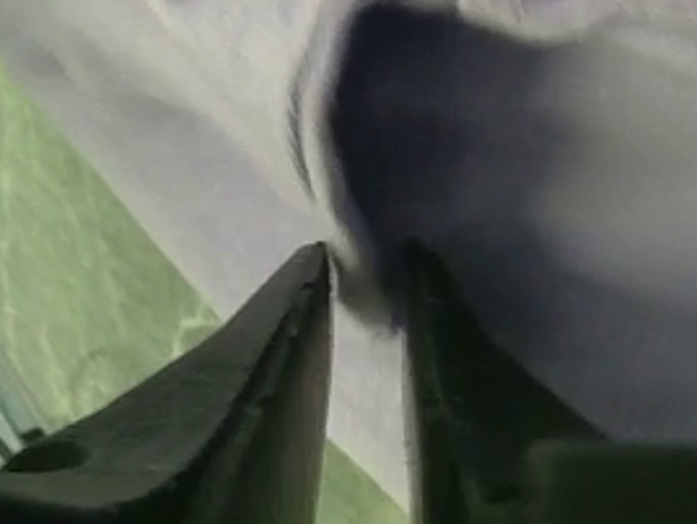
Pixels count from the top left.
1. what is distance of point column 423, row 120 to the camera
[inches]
Approximately 5.3 in
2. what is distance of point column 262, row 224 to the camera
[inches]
Approximately 7.1 in
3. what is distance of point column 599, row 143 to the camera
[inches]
Approximately 4.5 in
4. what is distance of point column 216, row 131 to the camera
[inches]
Approximately 7.0 in
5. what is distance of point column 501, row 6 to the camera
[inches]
Approximately 4.2 in
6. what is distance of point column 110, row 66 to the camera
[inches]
Approximately 7.9 in
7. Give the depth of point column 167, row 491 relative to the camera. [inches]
Approximately 2.6 in
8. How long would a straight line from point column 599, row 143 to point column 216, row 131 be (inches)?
Approximately 3.3 in
